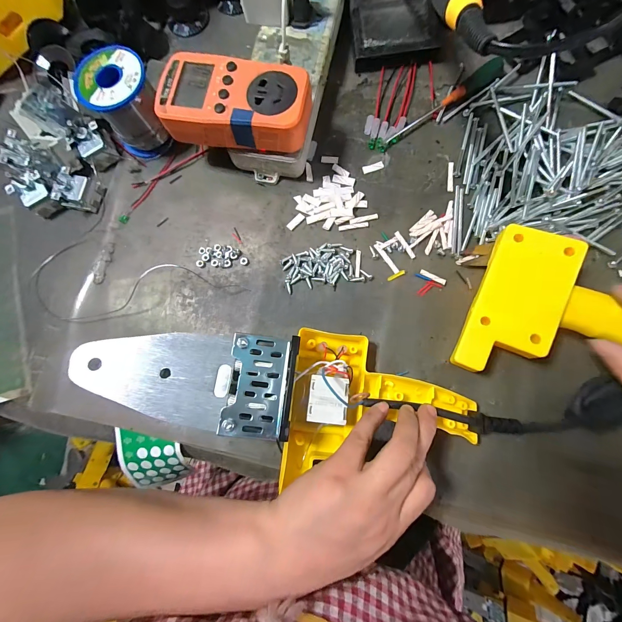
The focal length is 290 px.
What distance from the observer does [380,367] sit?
0.263 meters

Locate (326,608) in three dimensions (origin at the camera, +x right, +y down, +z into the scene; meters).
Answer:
(0.010, 0.183, 0.179)

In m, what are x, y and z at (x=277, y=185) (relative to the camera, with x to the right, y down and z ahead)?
(-0.034, -0.129, 0.298)

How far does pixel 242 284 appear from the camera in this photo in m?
0.284

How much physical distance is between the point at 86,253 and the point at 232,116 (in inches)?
7.79

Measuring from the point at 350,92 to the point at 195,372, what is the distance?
0.320 m

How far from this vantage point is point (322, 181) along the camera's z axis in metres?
0.292

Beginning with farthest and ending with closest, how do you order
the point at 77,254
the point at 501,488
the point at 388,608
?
the point at 77,254 > the point at 501,488 > the point at 388,608

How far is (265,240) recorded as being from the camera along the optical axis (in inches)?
11.40

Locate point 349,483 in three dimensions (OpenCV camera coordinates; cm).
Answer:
(2.4, 10.9, 18.3)

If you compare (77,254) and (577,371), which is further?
(77,254)

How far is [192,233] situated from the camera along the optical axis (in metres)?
0.296

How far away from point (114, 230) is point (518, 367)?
410mm

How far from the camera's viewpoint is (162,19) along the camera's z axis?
343mm

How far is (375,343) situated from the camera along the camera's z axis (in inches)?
10.47

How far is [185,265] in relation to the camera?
288 millimetres

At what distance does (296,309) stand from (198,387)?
10.8cm

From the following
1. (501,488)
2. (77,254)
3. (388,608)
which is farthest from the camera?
(77,254)

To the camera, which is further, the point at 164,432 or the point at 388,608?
the point at 164,432

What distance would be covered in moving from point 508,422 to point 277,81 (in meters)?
0.335

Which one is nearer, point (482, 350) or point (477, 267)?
point (482, 350)

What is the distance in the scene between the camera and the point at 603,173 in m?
0.269

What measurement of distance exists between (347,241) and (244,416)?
0.596 ft
